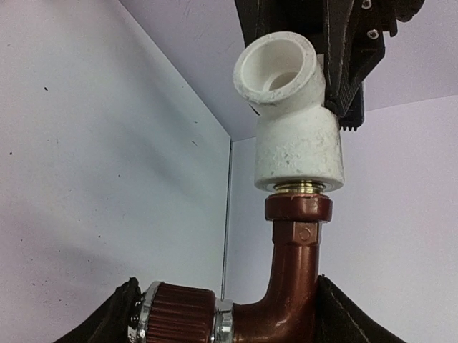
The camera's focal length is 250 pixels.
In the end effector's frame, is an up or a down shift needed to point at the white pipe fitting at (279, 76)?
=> up
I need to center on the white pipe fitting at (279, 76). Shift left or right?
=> right
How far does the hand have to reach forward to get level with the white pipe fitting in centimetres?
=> 4cm
